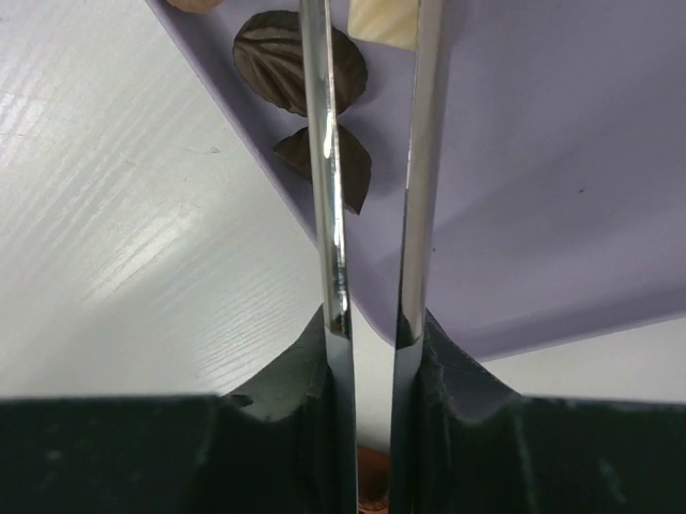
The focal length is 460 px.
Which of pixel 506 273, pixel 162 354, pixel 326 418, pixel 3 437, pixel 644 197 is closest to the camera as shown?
pixel 3 437

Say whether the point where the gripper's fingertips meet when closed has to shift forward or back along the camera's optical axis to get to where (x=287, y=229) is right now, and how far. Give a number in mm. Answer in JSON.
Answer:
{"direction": "forward", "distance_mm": 25}

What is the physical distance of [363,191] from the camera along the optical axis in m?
0.135

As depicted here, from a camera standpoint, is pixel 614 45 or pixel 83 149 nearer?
pixel 614 45

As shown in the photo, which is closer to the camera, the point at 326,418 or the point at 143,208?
the point at 326,418

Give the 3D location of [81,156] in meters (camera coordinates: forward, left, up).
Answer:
(0.170, 0.091, 0.035)

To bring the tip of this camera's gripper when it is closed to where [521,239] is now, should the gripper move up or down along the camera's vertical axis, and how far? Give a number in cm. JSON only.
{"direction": "up", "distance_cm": 2.3}

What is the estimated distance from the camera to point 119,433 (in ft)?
0.110

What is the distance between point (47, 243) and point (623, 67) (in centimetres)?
21.8

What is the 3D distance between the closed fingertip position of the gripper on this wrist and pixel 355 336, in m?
0.057

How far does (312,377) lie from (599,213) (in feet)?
0.369

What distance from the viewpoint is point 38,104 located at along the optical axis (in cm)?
16.0

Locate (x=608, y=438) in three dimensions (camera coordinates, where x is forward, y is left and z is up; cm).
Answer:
(3.1, -1.8, -1.3)

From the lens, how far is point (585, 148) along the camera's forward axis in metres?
0.132

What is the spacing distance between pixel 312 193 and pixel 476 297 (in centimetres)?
7.4

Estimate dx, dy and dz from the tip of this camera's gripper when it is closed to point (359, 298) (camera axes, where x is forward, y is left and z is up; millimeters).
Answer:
(25, 4, 2)

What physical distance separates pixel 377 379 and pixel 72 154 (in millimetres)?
154

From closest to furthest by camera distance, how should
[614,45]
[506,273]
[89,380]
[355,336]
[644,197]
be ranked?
[614,45], [644,197], [506,273], [355,336], [89,380]

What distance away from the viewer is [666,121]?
0.405 feet

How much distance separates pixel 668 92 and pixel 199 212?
155mm

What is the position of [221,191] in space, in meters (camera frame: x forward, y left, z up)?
(0.169, 0.043, 0.023)

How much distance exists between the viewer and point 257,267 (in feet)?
0.619

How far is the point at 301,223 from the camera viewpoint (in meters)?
0.154

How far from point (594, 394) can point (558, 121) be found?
0.447 ft

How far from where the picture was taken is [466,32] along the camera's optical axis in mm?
120

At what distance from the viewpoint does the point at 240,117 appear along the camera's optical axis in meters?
0.135

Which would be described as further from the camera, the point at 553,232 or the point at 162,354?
the point at 162,354
